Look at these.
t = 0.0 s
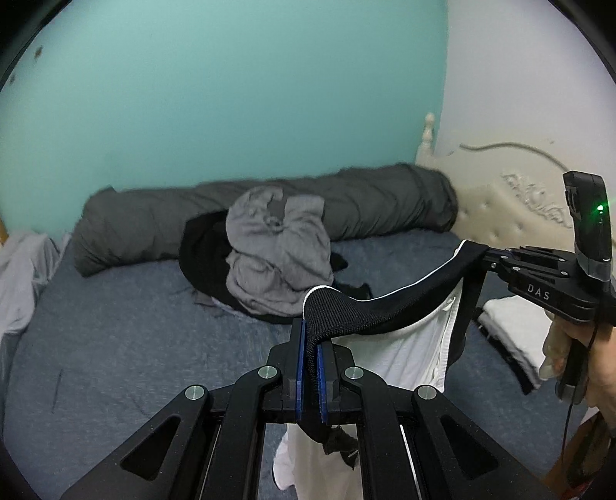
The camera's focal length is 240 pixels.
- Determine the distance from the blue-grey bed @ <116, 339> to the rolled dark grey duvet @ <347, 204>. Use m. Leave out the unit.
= 0.942
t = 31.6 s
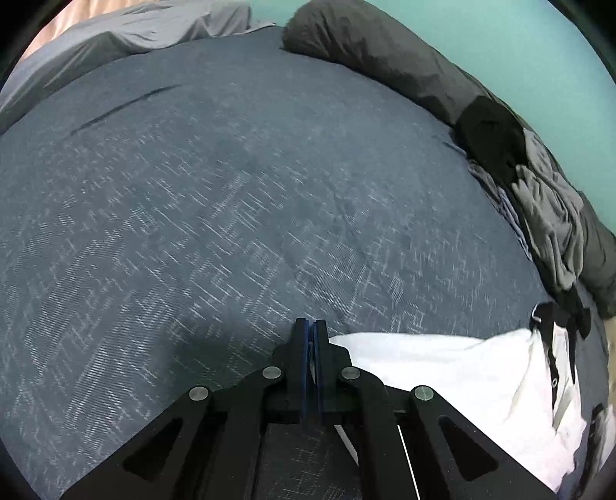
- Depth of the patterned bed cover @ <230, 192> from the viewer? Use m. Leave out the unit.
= 0.154
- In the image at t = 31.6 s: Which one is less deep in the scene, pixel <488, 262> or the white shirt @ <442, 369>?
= white shirt @ <442, 369>
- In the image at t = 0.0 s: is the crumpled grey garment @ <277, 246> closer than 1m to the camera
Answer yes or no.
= Yes
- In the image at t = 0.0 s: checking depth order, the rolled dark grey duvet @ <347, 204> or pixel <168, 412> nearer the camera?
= pixel <168, 412>
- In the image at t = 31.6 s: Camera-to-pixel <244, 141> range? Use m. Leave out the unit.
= 0.189
